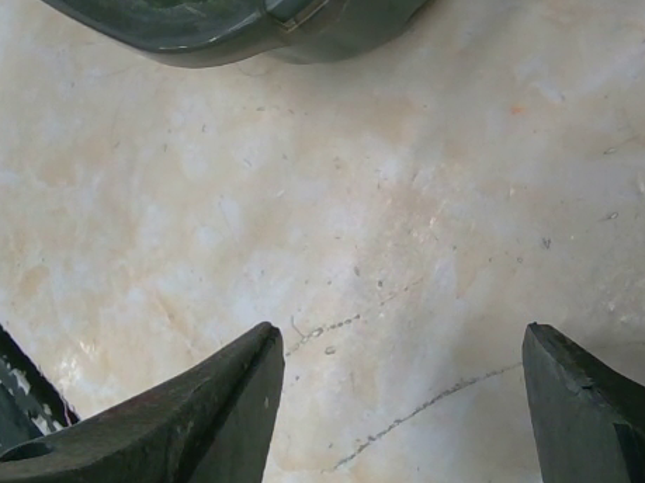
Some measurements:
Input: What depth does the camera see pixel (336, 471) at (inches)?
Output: ~7.5 inches
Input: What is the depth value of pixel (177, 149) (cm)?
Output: ~25.2 centimeters
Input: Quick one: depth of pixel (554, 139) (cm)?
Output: ~15.9 centimeters
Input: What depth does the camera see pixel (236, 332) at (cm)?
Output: ~22.3 centimeters
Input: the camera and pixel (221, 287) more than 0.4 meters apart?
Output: no
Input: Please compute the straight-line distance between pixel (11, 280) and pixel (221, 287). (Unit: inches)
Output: ~5.4 inches
